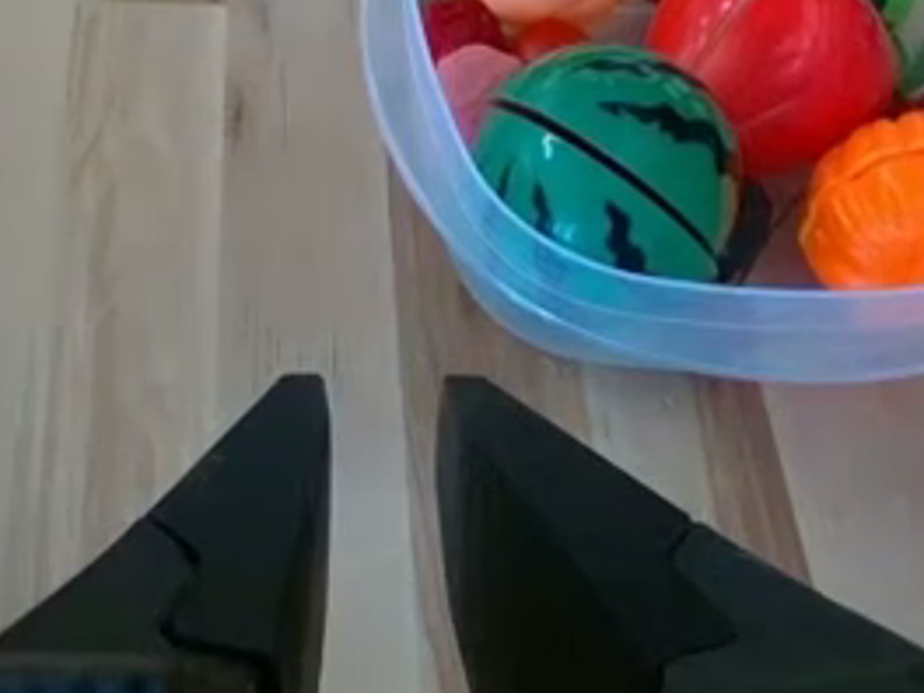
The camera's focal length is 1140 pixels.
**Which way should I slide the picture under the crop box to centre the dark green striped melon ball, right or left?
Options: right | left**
left

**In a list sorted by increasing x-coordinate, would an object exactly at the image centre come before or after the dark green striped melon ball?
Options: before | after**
before

